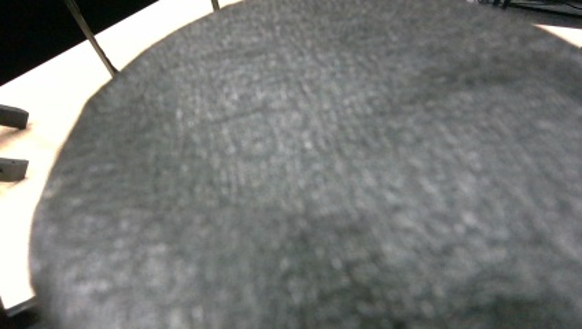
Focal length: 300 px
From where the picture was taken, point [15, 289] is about 8.7 in away.
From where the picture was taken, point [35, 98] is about 15.5 in away.
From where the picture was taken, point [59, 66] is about 17.4 in away.
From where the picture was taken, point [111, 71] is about 14.0 in away.
